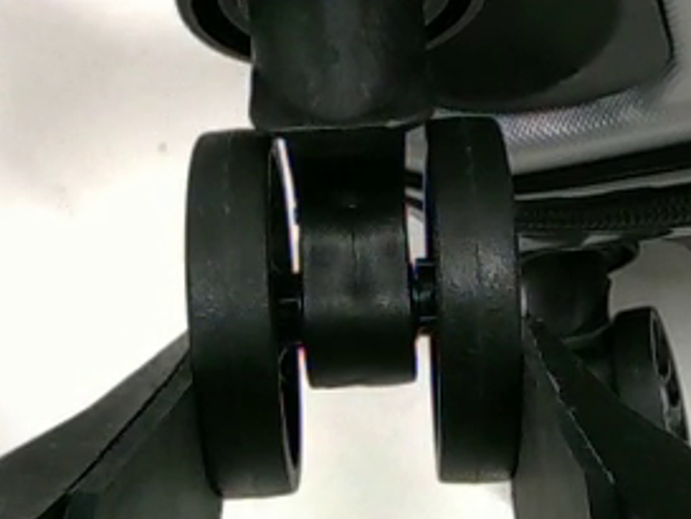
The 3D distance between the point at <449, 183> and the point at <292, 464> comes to 0.04 metres.
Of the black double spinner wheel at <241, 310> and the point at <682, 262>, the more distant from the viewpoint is the point at <682, 262>.
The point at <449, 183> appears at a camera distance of 0.13 metres.
